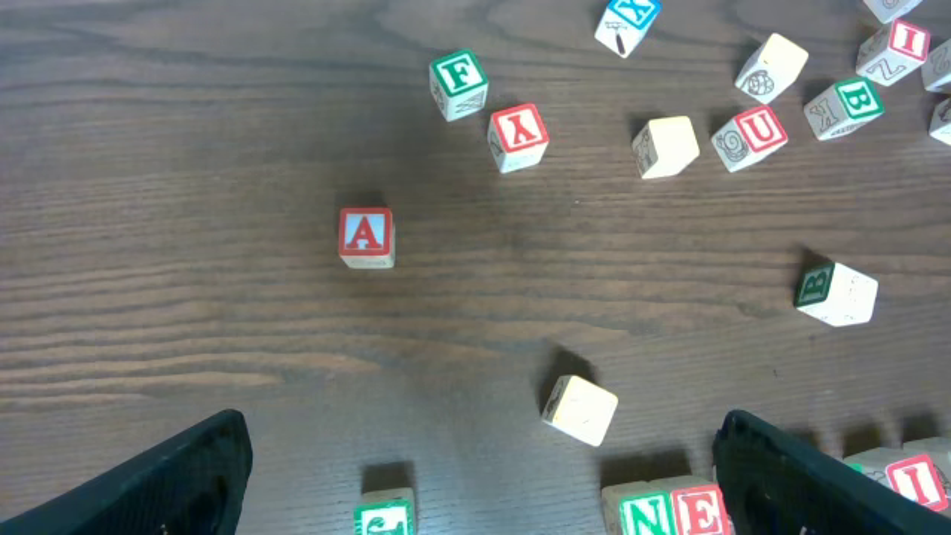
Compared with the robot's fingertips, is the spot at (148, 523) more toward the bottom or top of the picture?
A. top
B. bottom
B
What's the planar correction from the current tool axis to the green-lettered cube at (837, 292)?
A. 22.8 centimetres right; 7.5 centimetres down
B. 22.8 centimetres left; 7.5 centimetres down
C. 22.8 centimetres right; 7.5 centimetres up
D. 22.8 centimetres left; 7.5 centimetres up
A
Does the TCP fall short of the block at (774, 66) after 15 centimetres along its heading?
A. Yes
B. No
A
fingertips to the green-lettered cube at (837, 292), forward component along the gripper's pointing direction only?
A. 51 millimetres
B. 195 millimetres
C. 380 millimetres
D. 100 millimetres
B
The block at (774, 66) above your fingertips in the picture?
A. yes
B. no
A
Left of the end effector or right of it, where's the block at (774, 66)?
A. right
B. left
A
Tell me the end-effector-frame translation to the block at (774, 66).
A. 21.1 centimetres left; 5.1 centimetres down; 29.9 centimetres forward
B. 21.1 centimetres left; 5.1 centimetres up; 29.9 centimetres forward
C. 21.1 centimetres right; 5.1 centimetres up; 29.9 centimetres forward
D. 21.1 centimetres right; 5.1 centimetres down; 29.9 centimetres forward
C
